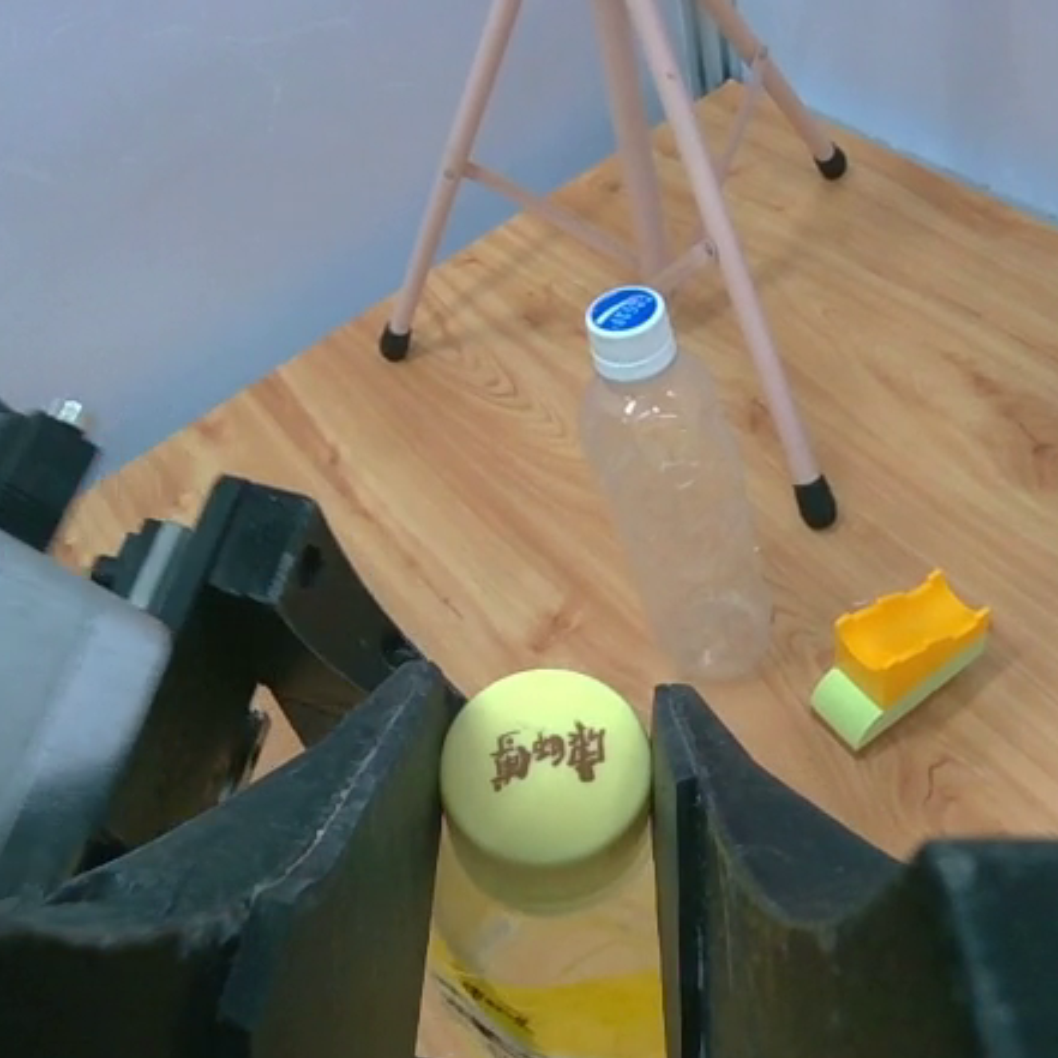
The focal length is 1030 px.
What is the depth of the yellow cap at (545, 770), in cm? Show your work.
Physical size: about 3.3 cm
Edge pixels: (545, 670), (545, 908)
Apparent size = 908 - 670 = 238 px
Distance = focal length * physical size / apparent size = 1030 * 3.3 / 238 = 14.3 cm
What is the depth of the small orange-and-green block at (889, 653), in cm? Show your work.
Physical size: about 8.5 cm
Edge pixels: (813, 712), (961, 598)
Apparent size = sqrt((961 - 813)^2 + (712 - 598)^2) = 187 px
Distance = focal length * physical size / apparent size = 1030 * 8.5 / 187 = 46.8 cm
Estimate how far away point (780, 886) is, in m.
0.073
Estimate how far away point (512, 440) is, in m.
0.642
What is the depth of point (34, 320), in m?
0.647
